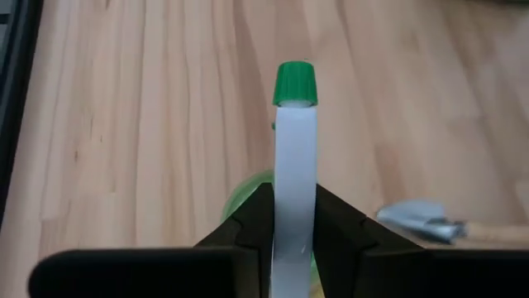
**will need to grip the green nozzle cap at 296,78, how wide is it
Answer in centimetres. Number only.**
1.3

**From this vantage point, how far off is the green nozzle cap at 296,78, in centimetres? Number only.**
8.9

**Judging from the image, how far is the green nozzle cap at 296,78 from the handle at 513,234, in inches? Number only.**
11.5

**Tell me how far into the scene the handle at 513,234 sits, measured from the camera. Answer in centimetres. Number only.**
24.8

